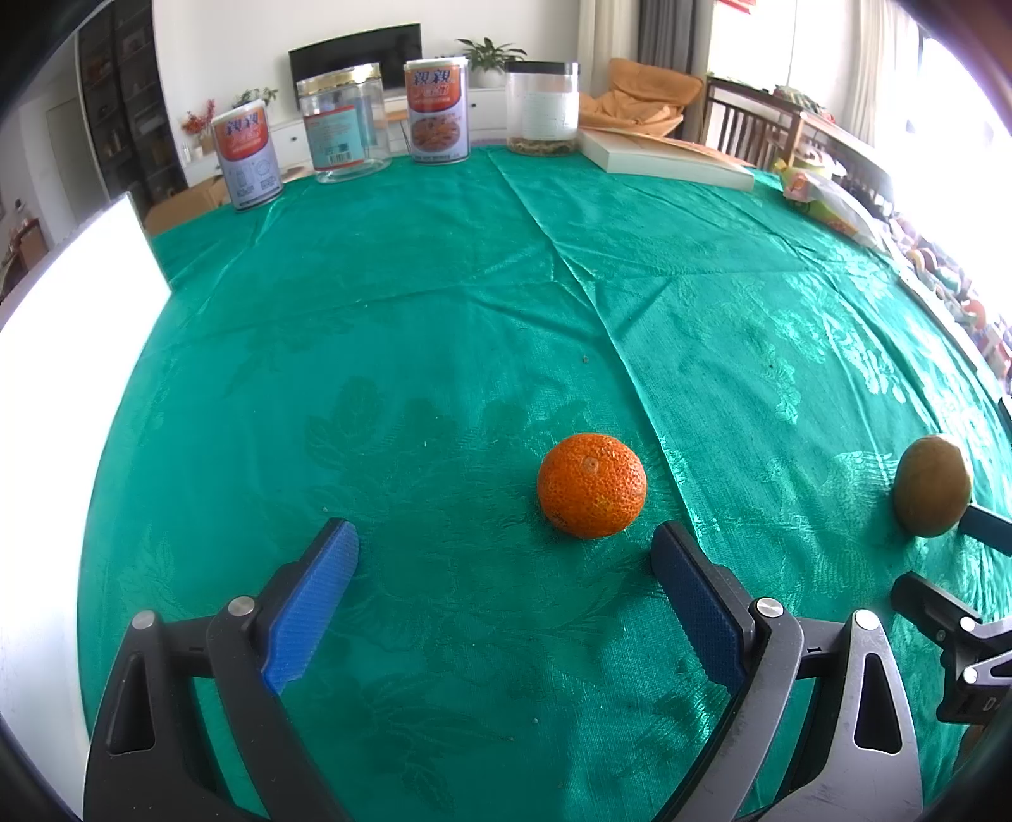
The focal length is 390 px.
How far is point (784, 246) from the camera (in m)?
0.25
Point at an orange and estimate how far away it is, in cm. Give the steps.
Location: (592, 484)
Edge pixels: (537, 485), (646, 485)
Size in the image = 646 - 537 = 109 px
Real size: about 3.1 cm
Depth = focal length * real size / size in the image = 390 * 3.1 / 109 = 11.1 cm
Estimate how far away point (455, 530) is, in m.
0.12
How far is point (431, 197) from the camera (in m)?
0.27
